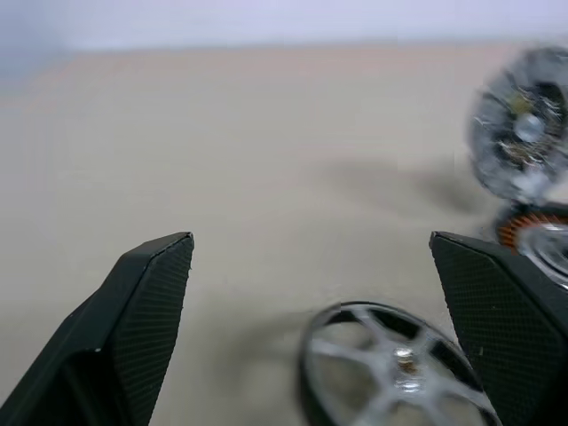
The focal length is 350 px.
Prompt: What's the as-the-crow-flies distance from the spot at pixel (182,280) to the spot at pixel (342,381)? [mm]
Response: 97 millimetres.

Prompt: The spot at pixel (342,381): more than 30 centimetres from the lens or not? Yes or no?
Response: No.

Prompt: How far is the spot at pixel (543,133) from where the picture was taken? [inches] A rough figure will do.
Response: 8 inches.

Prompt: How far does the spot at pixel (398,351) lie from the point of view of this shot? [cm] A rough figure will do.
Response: 14 centimetres.

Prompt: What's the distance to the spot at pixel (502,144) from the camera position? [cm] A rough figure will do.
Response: 21 centimetres.

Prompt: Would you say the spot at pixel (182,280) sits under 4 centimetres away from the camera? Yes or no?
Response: No.

